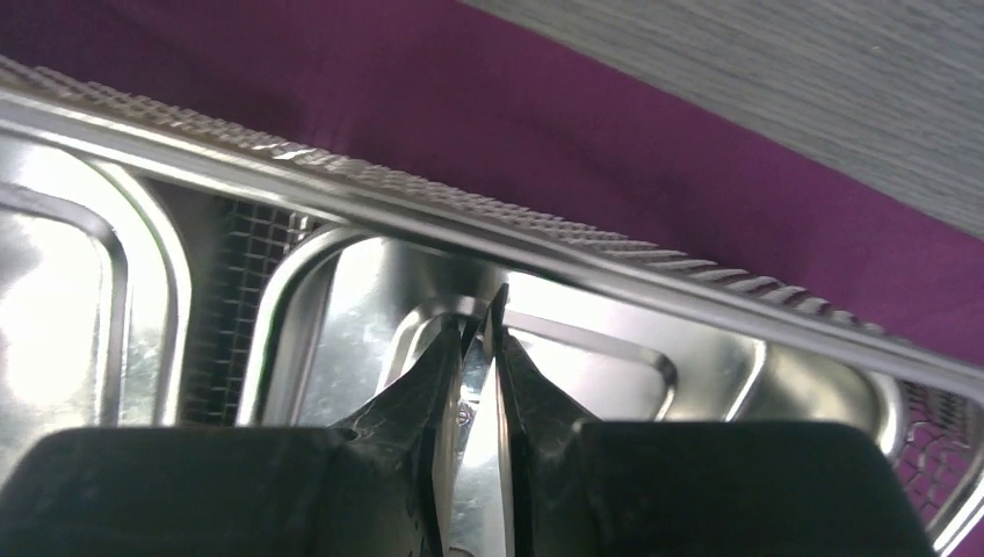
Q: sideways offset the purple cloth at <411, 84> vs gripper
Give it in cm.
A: Left: 1.6 cm.
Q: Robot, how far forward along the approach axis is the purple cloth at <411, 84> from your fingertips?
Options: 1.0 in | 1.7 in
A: 1.7 in
